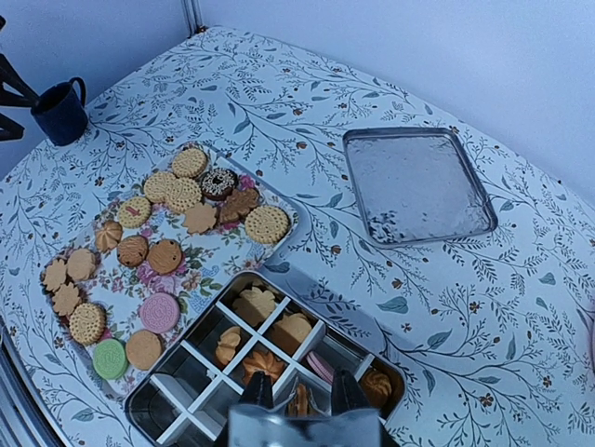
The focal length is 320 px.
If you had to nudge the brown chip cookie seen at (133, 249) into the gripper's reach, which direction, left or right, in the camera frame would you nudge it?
Right.
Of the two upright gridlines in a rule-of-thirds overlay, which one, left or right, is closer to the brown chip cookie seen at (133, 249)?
Left.
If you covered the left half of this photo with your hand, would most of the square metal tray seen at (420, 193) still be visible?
Yes.
